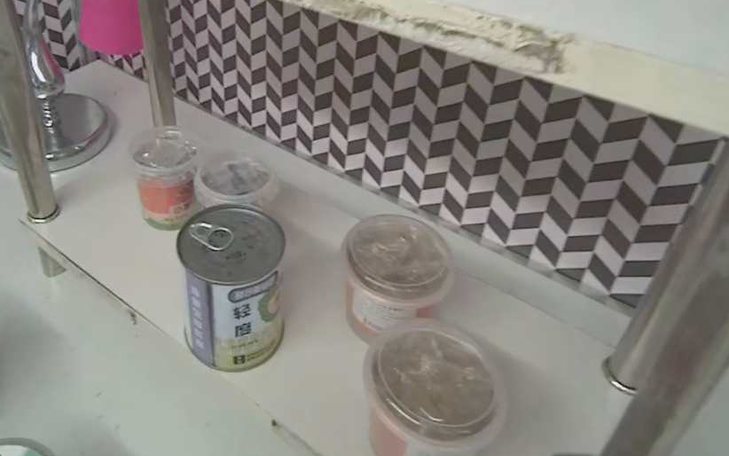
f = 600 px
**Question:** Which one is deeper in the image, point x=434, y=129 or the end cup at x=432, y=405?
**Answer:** Point x=434, y=129 lies farther out.

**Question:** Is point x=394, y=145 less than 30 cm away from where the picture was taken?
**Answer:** No

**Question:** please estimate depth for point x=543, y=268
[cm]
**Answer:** 65.0 cm.

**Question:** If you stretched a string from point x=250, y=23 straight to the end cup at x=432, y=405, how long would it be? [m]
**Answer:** Close to 0.485 m.

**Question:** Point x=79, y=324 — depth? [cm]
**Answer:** That's 49.8 cm.

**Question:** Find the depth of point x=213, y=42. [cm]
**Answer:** I'd say 72.6 cm.

